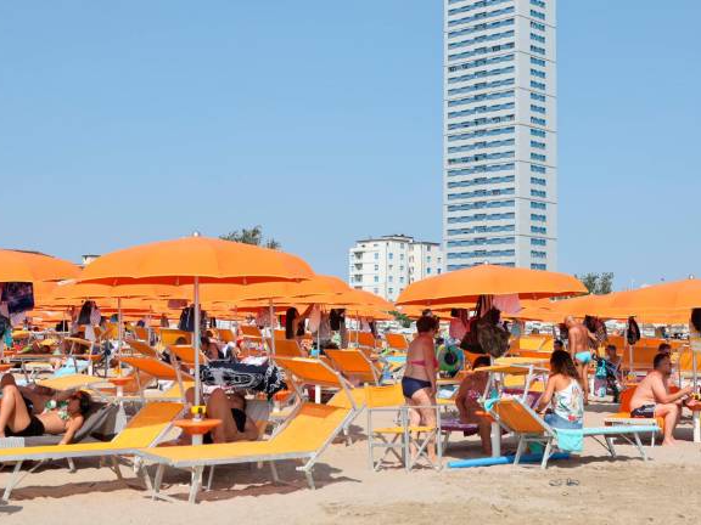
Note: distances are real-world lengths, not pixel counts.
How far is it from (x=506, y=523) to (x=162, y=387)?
11283mm

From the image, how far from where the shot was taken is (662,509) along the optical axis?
6610 millimetres

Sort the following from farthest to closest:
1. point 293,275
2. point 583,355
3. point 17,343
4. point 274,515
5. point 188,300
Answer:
point 17,343 → point 188,300 → point 583,355 → point 293,275 → point 274,515

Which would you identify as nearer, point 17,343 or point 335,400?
point 335,400

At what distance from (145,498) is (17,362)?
14918 millimetres

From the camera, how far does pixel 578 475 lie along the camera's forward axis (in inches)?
317

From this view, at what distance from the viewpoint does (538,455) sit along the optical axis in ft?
29.2

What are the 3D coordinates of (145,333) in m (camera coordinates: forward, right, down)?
(26.11, -5.33, 1.85)

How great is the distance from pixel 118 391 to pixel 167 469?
3.51 meters

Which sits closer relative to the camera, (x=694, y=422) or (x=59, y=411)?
(x=59, y=411)

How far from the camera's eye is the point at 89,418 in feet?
26.0

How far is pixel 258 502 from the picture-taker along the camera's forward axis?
6811 mm

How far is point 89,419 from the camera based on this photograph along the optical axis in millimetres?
7894

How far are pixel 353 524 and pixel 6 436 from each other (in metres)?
3.27

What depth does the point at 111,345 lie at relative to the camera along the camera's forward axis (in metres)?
21.1

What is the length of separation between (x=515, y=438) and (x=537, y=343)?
8366 millimetres

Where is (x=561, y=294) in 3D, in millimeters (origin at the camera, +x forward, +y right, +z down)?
(9618, 2023, 309)

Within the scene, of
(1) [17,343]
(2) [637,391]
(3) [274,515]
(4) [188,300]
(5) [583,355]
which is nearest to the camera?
(3) [274,515]

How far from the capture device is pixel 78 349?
25.8 m

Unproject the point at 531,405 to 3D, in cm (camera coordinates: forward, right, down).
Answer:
(926, 167, 132)

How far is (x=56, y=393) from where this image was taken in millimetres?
8587

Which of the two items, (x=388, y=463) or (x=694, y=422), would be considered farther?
(x=694, y=422)

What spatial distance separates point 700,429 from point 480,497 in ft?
15.8
